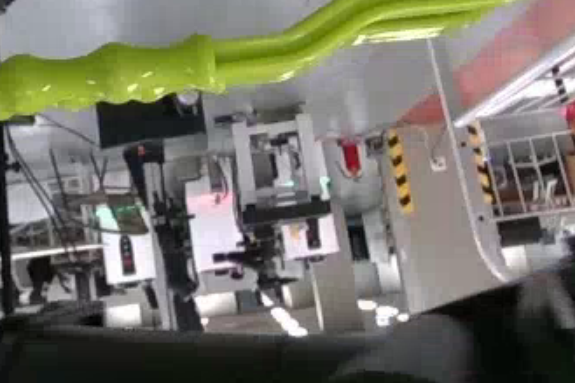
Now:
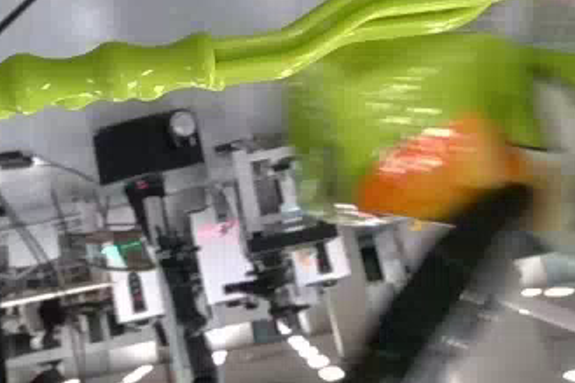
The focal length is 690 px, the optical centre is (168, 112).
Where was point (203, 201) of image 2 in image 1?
[198, 171]
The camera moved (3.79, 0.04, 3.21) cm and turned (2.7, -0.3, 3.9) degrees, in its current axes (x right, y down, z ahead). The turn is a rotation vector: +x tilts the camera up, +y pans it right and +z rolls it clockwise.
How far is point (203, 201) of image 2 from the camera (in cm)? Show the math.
Same point in image 1: (198, 171)
Lens distortion: small
Corrected for the turn = (198, 171) rotated by (-2.7, 0.3, -3.9) degrees = (207, 202)
Shift in x = 207 - 203 = 4 px, too small to triangulate
Depth by eye ≈ 512.5 cm
